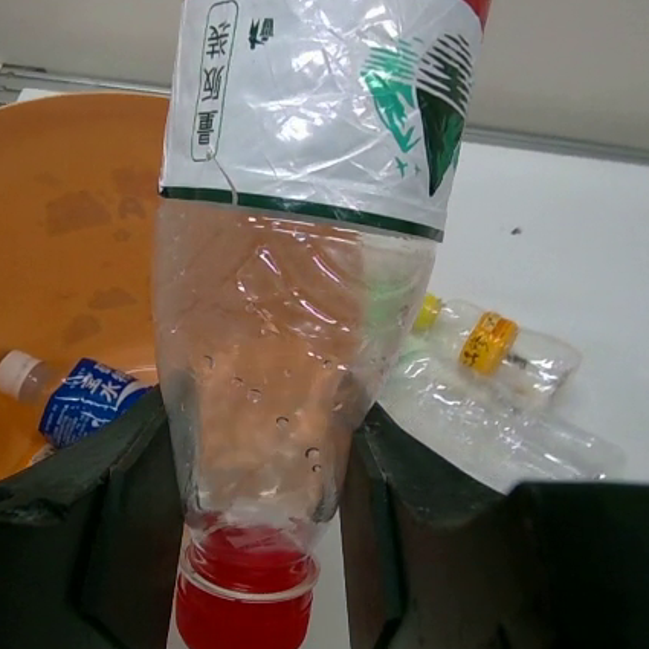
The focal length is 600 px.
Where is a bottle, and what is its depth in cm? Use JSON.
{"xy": [324, 69], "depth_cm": 9.4}
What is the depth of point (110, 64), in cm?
74.5
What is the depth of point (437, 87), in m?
0.099
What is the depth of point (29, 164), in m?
0.342
